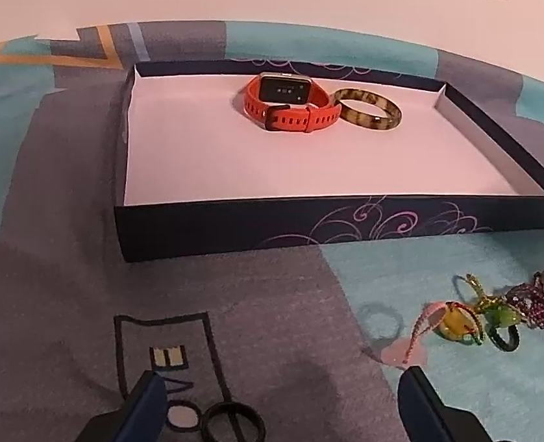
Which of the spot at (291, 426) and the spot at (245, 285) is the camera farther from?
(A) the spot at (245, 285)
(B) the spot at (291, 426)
(A) the spot at (245, 285)
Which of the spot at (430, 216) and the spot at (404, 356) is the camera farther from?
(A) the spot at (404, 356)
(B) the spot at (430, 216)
(B) the spot at (430, 216)
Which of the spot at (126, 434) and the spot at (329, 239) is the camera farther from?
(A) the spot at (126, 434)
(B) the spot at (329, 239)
(B) the spot at (329, 239)
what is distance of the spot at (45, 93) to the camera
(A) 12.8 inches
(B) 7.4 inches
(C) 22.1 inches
(A) 12.8 inches
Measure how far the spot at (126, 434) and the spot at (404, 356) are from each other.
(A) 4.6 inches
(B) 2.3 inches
(A) 4.6 inches
